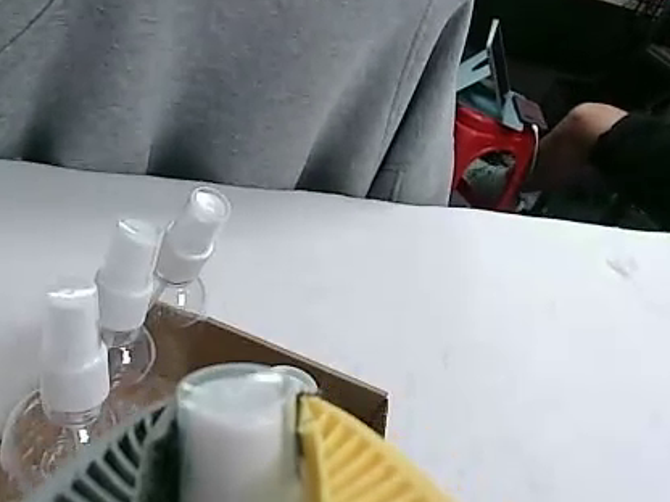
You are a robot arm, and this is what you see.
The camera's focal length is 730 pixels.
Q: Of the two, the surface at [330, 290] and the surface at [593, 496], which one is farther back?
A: the surface at [330, 290]
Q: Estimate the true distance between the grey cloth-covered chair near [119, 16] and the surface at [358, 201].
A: approximately 22.1 cm
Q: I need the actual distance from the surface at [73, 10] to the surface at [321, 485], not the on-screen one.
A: approximately 43.2 cm
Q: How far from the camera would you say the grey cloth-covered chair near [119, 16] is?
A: approximately 46.3 cm
